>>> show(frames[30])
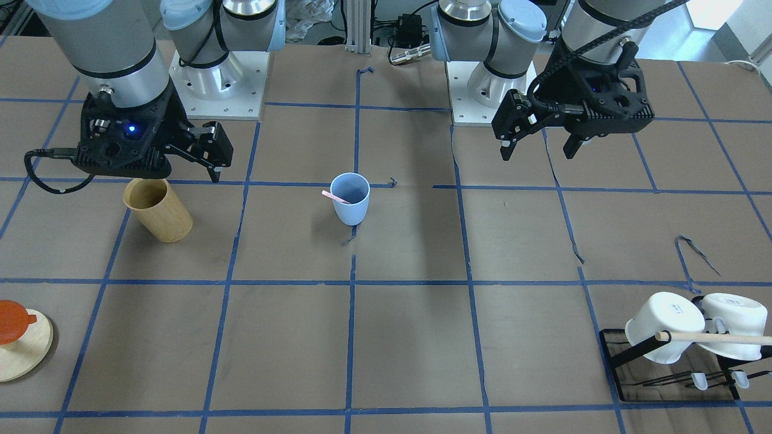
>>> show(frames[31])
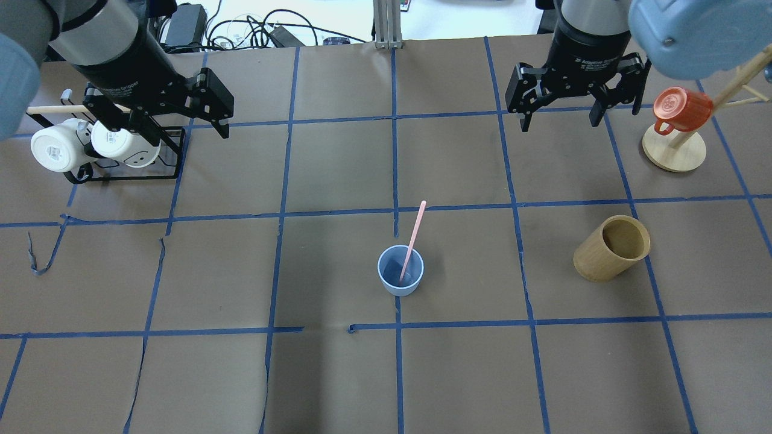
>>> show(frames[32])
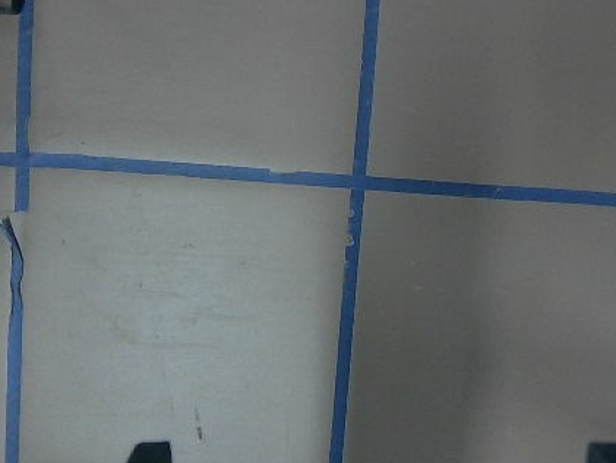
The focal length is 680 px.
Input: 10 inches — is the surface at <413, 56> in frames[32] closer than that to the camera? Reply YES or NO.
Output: NO
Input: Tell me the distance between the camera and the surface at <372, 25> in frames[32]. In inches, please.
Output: 18.6 inches from the camera.
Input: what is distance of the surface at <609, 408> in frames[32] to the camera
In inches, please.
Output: Its depth is about 19.9 inches.
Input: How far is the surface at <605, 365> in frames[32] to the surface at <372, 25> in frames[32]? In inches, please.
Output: That's roughly 11.9 inches.
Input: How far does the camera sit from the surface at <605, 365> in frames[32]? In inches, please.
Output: Roughly 19.8 inches.
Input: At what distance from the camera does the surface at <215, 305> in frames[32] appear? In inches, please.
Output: I'd estimate 19.7 inches.
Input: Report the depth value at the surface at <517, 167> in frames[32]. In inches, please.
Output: Looks like 19.1 inches.
